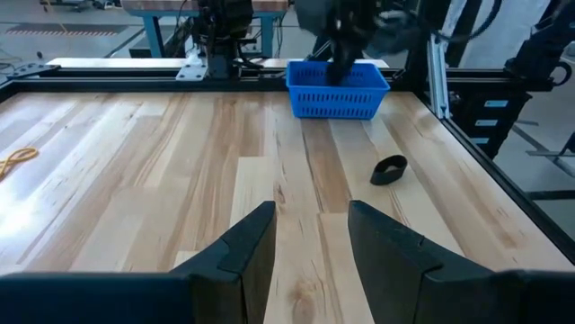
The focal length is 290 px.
**Question:** Was the camera aimed too far left to have the black clamp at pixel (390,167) centred?
**Answer:** Yes

**Question:** In the camera's view, shifting the gripper which way, left or right, would narrow the sideways gap to the black clamp?
**Answer:** Right

